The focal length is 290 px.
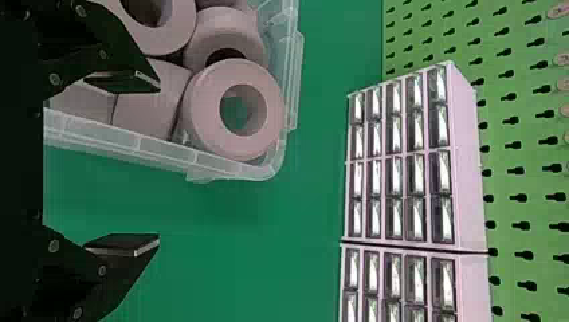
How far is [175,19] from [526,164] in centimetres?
61.5

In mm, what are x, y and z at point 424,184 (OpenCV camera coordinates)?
(238, 35, 494)

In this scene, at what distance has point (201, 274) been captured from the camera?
0.390 m

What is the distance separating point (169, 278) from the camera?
36.0 centimetres

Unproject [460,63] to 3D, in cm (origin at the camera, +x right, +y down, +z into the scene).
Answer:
(39.6, -22.7, 64.9)

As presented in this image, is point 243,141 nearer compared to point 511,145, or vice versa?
point 243,141

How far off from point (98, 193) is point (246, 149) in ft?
0.590

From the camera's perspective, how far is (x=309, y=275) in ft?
1.730

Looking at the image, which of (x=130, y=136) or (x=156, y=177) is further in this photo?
(x=156, y=177)

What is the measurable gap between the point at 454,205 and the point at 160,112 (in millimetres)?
441

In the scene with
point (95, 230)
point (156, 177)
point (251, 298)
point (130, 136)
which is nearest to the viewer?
point (130, 136)

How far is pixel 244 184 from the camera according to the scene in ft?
1.489

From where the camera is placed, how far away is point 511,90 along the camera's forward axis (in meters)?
0.564

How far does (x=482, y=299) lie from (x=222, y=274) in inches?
17.22

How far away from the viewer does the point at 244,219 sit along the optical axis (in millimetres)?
447

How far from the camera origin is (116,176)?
333mm

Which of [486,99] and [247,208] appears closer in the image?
[247,208]

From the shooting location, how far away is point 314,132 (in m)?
0.584

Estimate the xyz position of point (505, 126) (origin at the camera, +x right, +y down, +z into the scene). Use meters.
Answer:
(0.428, -0.072, 0.559)

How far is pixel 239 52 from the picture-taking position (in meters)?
0.336

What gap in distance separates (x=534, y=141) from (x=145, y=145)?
635 mm

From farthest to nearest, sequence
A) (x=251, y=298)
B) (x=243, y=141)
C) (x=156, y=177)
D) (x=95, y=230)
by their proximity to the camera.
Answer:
(x=251, y=298), (x=156, y=177), (x=95, y=230), (x=243, y=141)

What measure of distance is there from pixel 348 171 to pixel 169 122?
1.394ft
